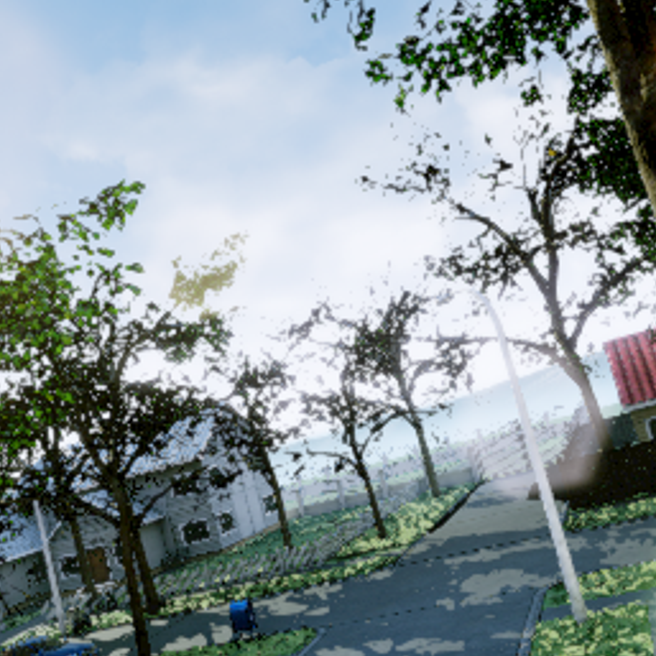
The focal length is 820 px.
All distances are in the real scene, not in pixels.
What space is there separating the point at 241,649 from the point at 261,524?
102 feet

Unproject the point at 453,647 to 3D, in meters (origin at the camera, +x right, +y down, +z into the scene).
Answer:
(3.15, 7.97, 20.25)

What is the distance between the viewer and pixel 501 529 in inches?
1388

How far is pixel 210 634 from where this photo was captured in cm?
2962

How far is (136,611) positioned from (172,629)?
6.76m

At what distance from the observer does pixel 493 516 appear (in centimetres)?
3941

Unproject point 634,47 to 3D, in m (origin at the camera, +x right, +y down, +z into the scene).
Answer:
(5.51, -5.02, 14.56)

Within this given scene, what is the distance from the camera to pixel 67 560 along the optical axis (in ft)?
167

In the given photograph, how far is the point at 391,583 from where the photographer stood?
3006 cm

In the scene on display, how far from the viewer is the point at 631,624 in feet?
59.7

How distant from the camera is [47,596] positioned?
52745mm

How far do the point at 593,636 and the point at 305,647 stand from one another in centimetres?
930

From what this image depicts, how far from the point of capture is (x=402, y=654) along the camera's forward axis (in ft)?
68.1

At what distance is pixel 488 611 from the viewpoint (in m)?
22.7

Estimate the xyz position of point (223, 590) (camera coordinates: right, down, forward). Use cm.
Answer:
(-482, 1228, 3808)
